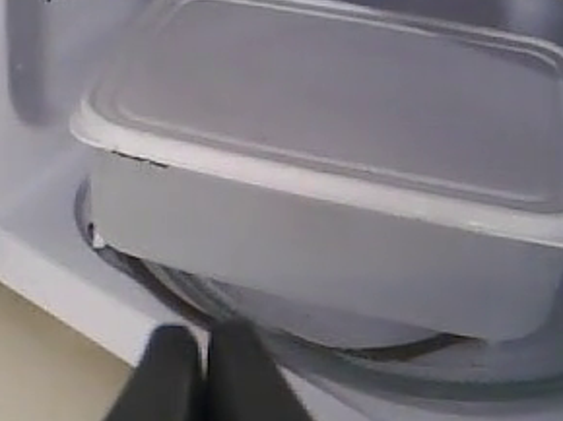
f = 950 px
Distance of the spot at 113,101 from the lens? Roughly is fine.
approximately 35 cm

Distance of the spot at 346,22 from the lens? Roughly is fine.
approximately 42 cm

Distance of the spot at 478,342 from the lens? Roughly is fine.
approximately 36 cm

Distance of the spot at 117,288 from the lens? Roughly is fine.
approximately 38 cm

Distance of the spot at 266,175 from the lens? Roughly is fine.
approximately 33 cm

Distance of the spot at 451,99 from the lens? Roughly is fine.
approximately 38 cm

